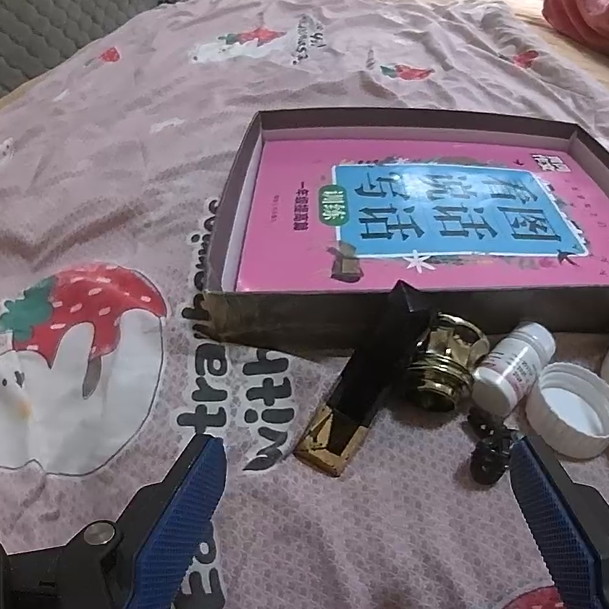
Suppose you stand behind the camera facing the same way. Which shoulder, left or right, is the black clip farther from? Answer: left
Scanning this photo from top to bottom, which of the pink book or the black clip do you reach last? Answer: the black clip
